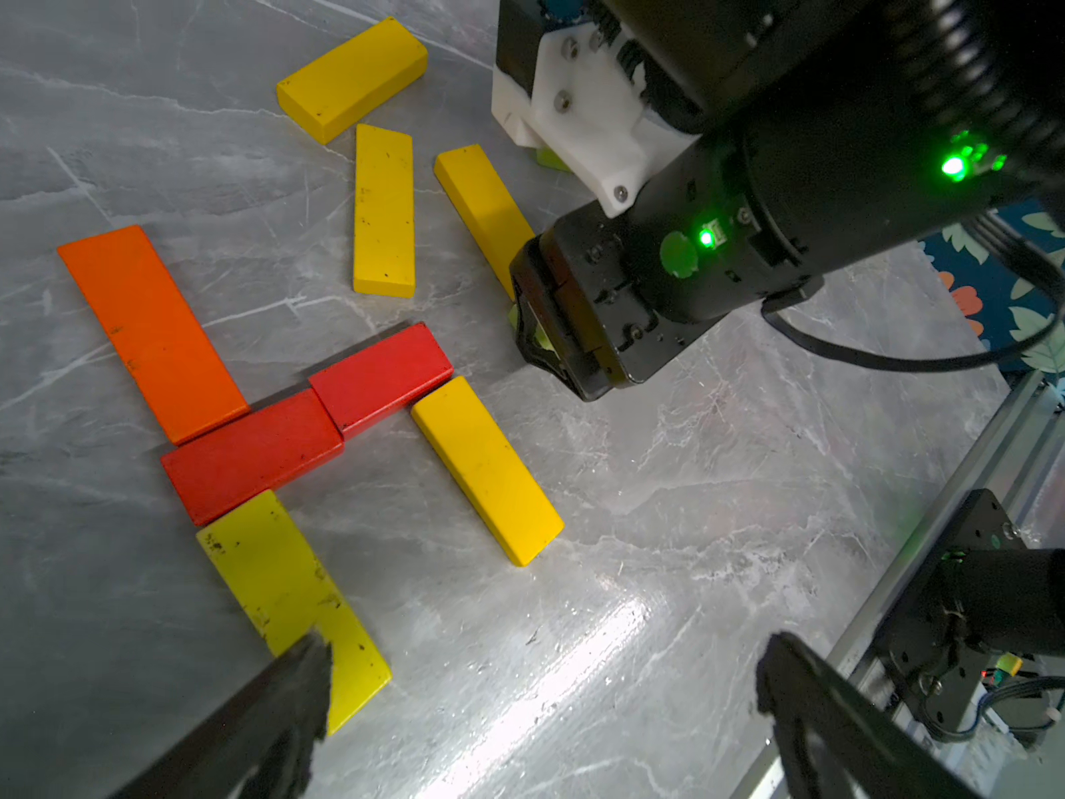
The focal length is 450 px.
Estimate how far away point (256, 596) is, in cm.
17.3
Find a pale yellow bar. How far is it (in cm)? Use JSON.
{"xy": [293, 600], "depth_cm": 17.7}
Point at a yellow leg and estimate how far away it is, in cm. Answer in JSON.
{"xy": [486, 471], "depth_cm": 21.9}
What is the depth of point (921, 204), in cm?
10.1
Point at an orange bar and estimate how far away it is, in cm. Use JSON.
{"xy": [146, 331], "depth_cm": 18.2}
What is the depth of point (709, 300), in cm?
15.7
